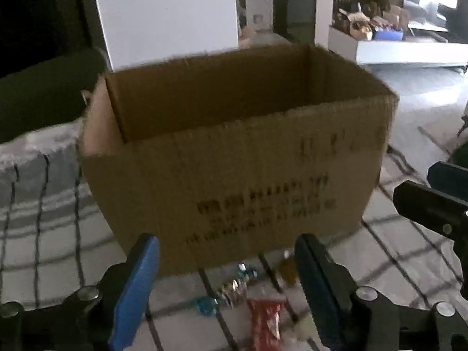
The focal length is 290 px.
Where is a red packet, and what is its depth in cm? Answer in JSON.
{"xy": [266, 329], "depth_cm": 19.5}
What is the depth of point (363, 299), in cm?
6.9
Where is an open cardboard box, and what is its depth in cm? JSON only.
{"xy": [230, 166], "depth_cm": 17.9}
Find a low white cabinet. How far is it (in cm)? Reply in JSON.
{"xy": [407, 49], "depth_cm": 193.6}
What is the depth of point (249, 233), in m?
0.231
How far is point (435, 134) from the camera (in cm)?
156.9
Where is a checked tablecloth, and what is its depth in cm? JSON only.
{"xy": [35, 222], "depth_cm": 30.5}
